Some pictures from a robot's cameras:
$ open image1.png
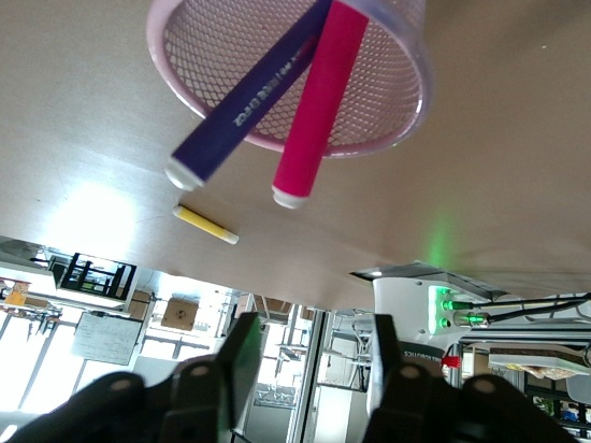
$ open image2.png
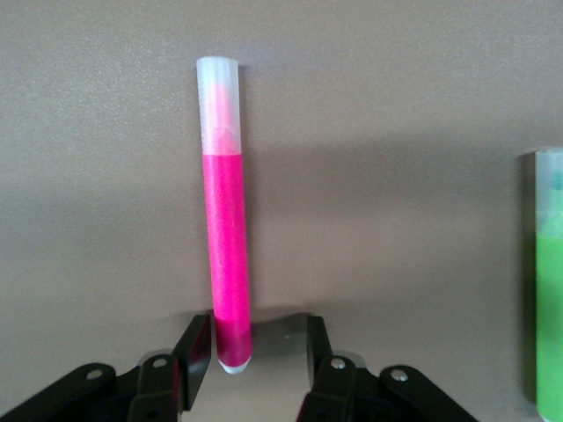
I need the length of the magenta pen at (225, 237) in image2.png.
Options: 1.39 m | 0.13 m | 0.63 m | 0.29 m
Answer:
0.13 m
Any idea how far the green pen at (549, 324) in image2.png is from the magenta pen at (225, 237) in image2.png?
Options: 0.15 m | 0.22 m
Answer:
0.15 m
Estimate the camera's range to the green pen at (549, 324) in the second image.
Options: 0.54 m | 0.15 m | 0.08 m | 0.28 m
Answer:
0.15 m
